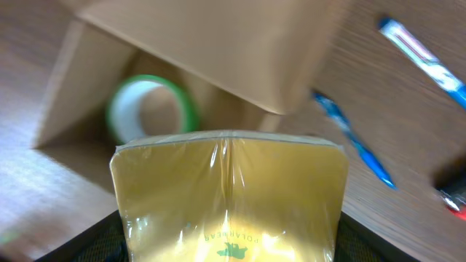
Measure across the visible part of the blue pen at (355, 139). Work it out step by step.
True span: about 14.5 cm
Edges: (318, 92), (393, 188)
Span in the image = sqrt((393 - 318)^2 + (188 - 92)^2) = 122 px
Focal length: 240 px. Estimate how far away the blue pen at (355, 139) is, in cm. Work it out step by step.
Distance = focal length * true span / span in the image = 240 * 14.5 / 122 = 28.5 cm
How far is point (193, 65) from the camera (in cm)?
19.6
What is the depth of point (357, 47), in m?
0.270
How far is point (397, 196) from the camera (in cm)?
27.9
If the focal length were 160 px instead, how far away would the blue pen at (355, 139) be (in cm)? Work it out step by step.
Distance = focal length * true span / span in the image = 160 * 14.5 / 122 = 19.0 cm
